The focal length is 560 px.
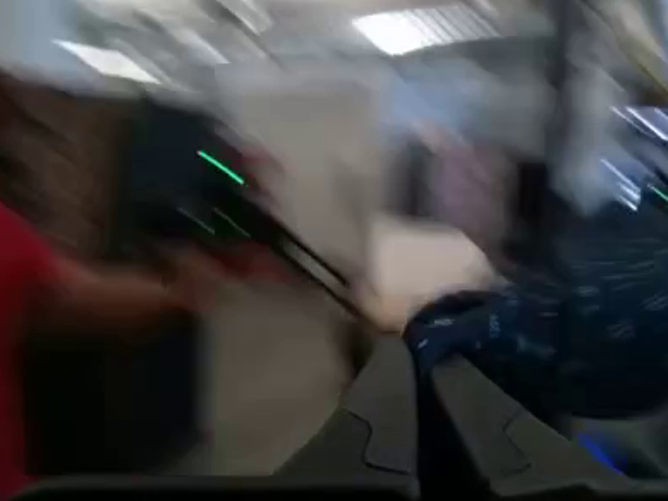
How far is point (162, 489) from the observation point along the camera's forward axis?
1.36 inches

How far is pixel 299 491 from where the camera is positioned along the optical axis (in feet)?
0.11

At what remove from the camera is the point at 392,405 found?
0.244 ft

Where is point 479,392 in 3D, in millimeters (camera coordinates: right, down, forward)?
(21, 20, 79)

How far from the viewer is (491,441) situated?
0.213 ft

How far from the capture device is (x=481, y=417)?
0.232 ft

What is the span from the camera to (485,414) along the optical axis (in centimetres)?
7.2

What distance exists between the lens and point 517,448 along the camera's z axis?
6.3cm

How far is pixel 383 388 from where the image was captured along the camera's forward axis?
80 millimetres

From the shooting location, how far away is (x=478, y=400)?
7.6 cm

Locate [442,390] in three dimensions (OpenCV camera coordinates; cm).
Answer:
(1.6, 2.1, 8.0)
